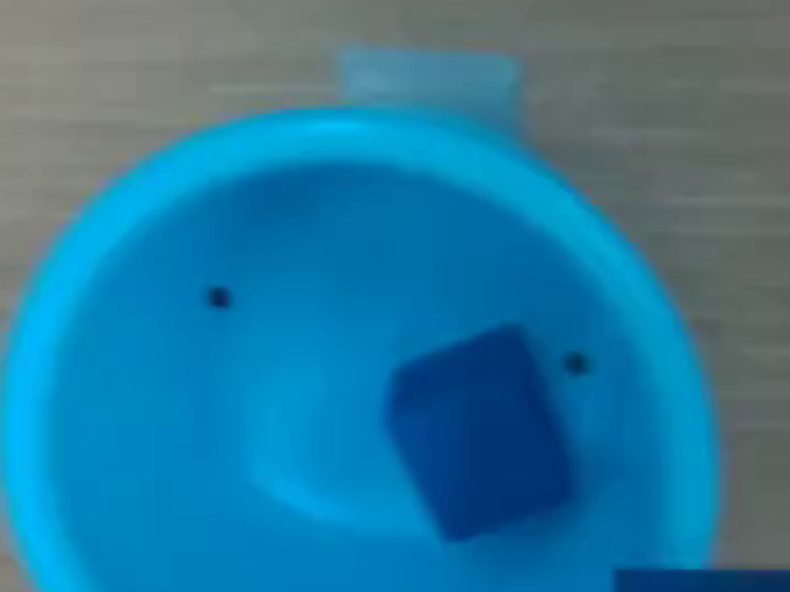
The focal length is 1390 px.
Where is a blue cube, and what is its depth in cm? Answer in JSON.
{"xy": [472, 426], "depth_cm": 23.2}
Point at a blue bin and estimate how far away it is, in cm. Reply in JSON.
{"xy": [228, 540], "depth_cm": 24.6}
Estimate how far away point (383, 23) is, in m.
0.252
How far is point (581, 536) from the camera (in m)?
0.236
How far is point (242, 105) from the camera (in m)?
0.257
